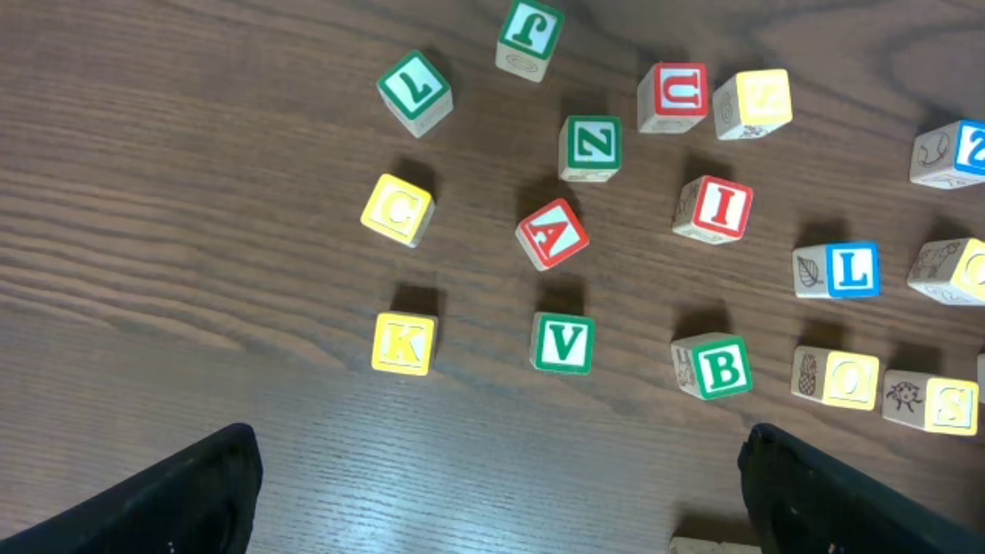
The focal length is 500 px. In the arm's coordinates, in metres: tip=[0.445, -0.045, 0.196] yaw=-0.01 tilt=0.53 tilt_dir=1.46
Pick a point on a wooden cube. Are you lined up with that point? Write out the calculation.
Wooden cube: at (716, 199)
Spot straight below the gripper: (473, 358)
Offset right in the picture ≈ 0.131 m
Offset up in the picture ≈ 0.090 m
Picture right, in the arm's axes = (cos(yaw), sin(yaw)) = (cos(-0.01), sin(-0.01)) = (1.000, -0.010)
Picture up, in the arm's axes = (-sin(yaw), cos(yaw)) = (0.010, 1.000)
Move = offset right * picture right + offset up * picture up = 0.131 * (1.000, -0.010) + 0.090 * (0.010, 1.000) = (0.132, 0.089) m
Goal = tip + move = (0.445, -0.045) + (0.132, 0.089) = (0.577, 0.044) m
Length of the move = sqrt(0.132^2 + 0.089^2) = 0.159 m
Lined up (within 0.02 m)? 0.159 >= 0.02, so no
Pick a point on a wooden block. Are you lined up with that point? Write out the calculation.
Wooden block: at (928, 402)
Spot straight below the gripper: (473, 358)
Offset right in the picture ≈ 0.252 m
Offset up in the picture ≈ -0.020 m
Picture right, in the arm's axes = (cos(yaw), sin(yaw)) = (cos(-0.01), sin(-0.01)) = (1.000, -0.010)
Picture up, in the arm's axes = (-sin(yaw), cos(yaw)) = (0.010, 1.000)
Move = offset right * picture right + offset up * picture up = 0.252 * (1.000, -0.010) + (-0.020) * (0.010, 1.000) = (0.252, -0.023) m
Goal = tip + move = (0.445, -0.045) + (0.252, -0.023) = (0.697, -0.068) m
Length of the move = sqrt(0.252^2 + (-0.023)^2) = 0.253 m
Lined up (within 0.02 m)? 0.253 >= 0.02, so no
